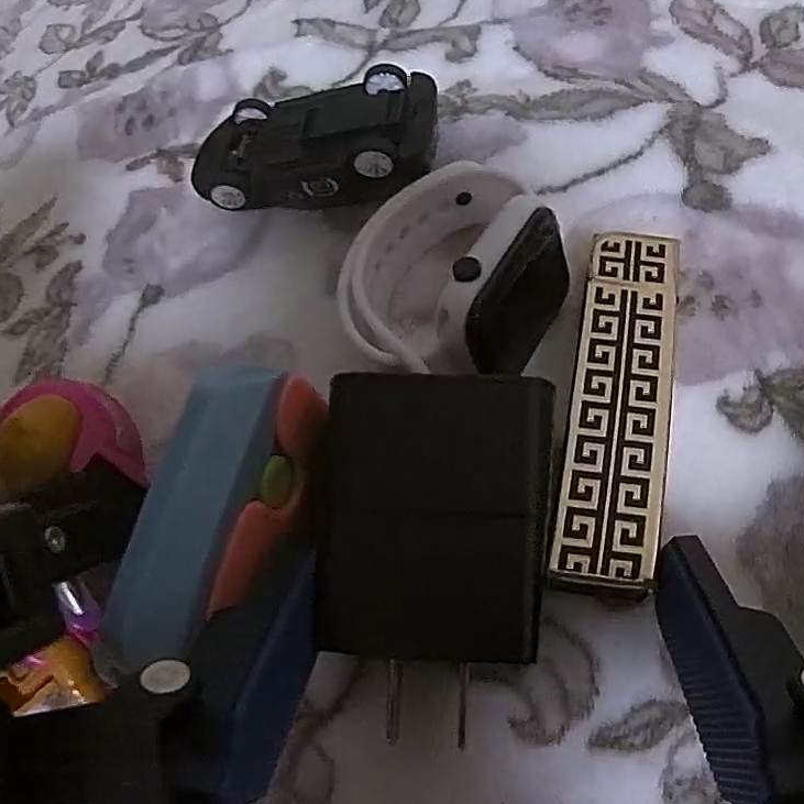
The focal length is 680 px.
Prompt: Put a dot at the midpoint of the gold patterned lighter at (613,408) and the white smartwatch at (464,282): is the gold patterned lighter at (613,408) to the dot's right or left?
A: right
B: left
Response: A

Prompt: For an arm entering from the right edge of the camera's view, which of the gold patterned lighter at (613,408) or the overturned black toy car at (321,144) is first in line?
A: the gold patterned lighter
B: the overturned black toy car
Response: A

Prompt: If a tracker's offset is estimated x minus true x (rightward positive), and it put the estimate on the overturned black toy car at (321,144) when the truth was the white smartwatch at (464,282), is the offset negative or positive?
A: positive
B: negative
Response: B

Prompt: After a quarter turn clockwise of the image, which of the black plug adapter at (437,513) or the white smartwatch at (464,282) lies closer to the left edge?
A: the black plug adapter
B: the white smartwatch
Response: A

